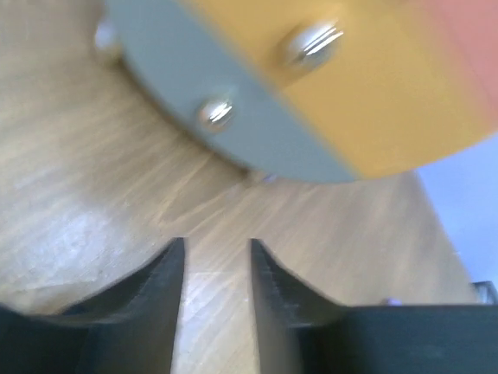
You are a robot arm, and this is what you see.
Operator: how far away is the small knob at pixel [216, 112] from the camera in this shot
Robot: approx. 214 mm
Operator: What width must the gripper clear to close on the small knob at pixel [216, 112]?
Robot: approx. 19 mm
